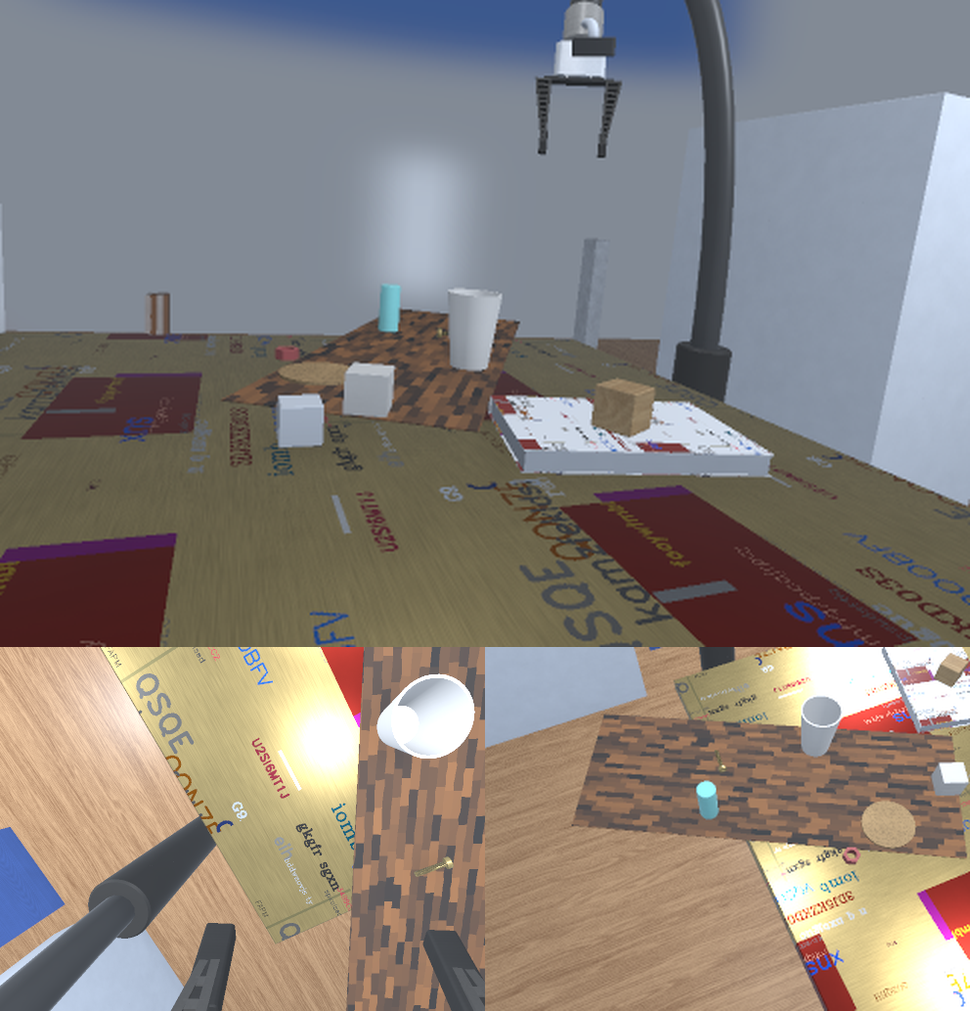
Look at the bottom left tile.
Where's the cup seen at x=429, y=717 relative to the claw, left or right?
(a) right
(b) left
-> a
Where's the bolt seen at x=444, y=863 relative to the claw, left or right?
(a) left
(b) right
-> b
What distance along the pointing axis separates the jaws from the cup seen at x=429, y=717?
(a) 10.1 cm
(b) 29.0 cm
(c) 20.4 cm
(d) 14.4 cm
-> b
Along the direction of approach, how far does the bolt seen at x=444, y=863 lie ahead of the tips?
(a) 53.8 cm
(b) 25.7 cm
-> b
